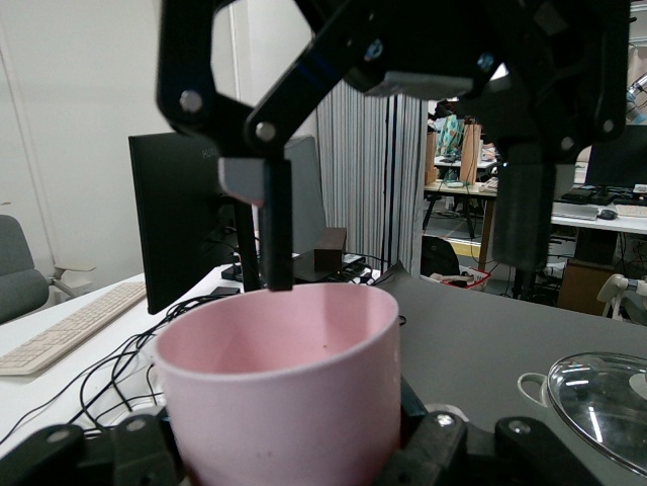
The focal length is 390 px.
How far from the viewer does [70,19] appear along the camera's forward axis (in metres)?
1.978

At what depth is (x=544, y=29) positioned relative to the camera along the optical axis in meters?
0.142

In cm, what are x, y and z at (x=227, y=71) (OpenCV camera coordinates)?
(-54.0, -95.9, 212.8)

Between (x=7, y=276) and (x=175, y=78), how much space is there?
1.942 metres

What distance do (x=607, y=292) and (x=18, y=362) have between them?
6.926 feet

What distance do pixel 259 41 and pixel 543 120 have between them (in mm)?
2235

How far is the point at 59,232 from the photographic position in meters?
2.080

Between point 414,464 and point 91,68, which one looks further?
point 91,68

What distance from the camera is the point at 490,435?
0.375 ft

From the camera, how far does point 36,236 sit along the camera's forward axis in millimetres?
1993

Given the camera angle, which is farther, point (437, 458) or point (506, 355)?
point (506, 355)

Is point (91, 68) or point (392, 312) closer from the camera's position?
point (392, 312)

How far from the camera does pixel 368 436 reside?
0.098 meters

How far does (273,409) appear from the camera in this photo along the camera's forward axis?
8.5 cm

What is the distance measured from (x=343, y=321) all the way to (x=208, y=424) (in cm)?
6.2

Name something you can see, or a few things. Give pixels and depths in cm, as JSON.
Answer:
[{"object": "cup", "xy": [282, 395], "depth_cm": 8.5}]

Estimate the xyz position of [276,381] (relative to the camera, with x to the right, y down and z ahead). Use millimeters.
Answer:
(-11, 29, 84)

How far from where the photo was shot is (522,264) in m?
0.170
